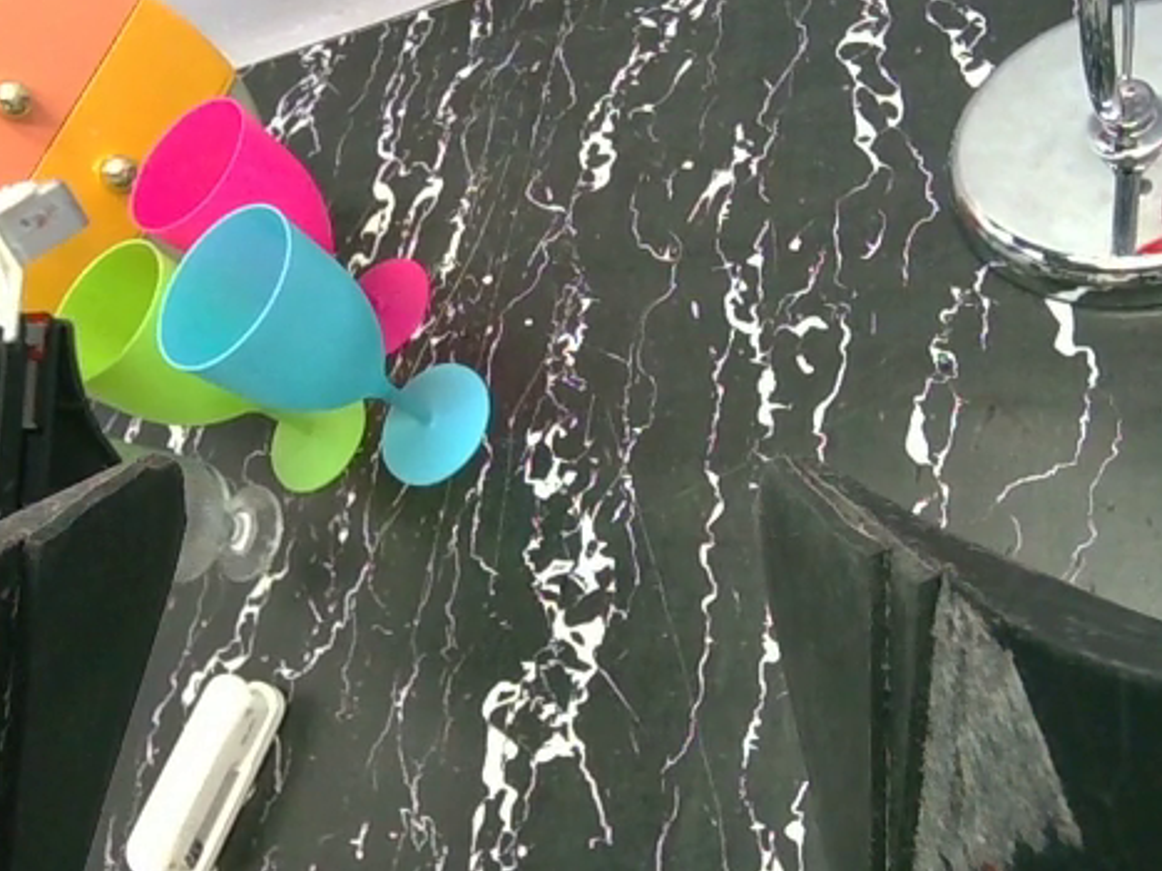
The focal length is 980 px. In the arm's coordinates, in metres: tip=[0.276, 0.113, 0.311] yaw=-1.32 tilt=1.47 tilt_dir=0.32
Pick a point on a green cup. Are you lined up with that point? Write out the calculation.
Green cup: pixel (113, 302)
Where the gripper would land if lowered vertically: (914, 765)
Offset right in the picture ≈ -0.323 m
Offset up in the picture ≈ 0.243 m
Picture right, in the arm's axes = (cos(yaw), sin(yaw)) = (cos(-1.32), sin(-1.32)) = (0.248, -0.969)
Picture up, in the arm's axes = (-sin(yaw), cos(yaw)) = (0.969, 0.248)
Move = offset right × picture right + offset up × picture up = -0.323 × (0.248, -0.969) + 0.243 × (0.969, 0.248) = (0.155, 0.373) m
Target = tip + move = (0.276, 0.113) + (0.155, 0.373) = (0.431, 0.486) m
Distance to move = √(0.155² + 0.373²) = 0.404 m
Lined up (within 0.02 m)? 0.404 ≥ 0.02, so no
